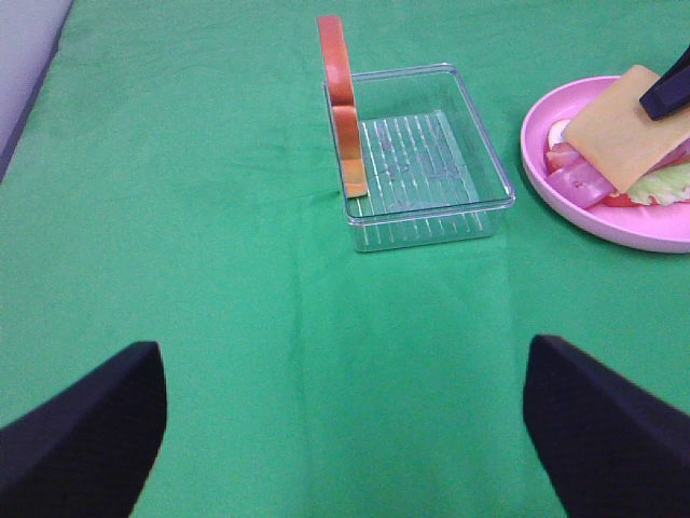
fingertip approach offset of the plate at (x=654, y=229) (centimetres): 30.8
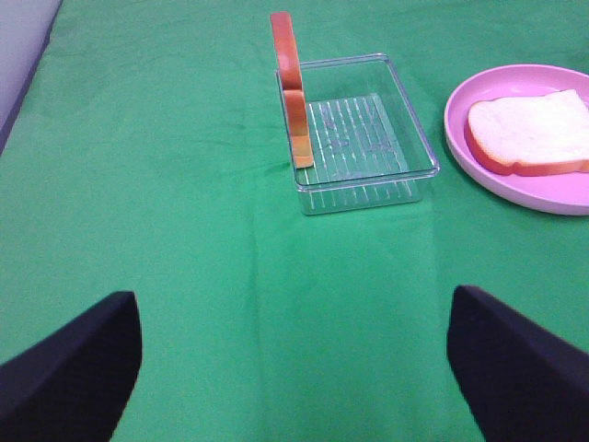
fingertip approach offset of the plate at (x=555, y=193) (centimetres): 31.0
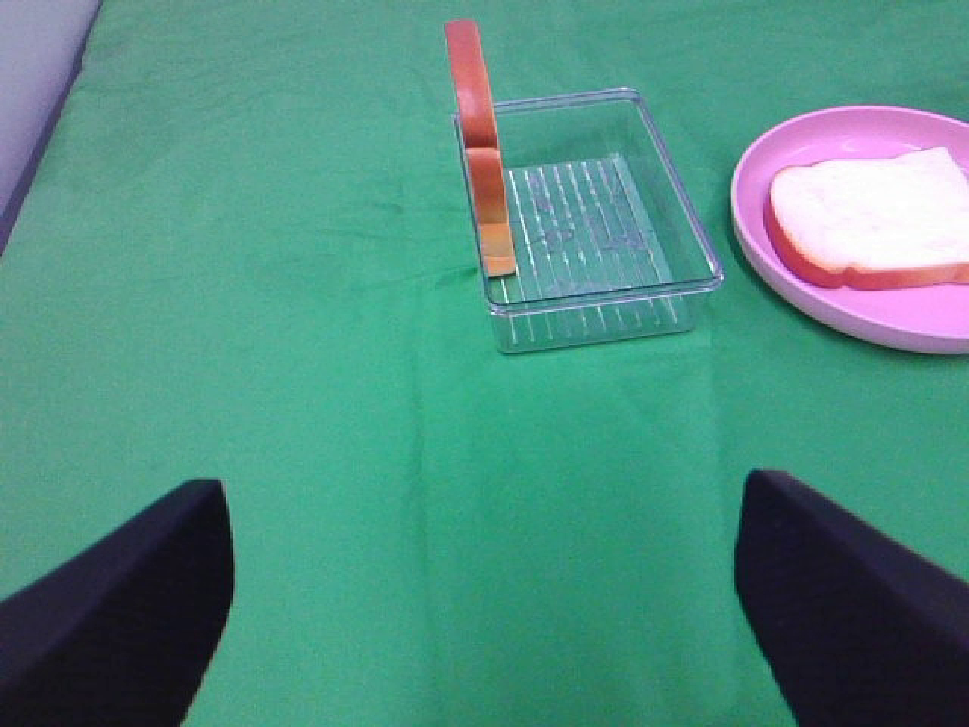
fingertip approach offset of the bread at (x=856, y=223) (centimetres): 35.2
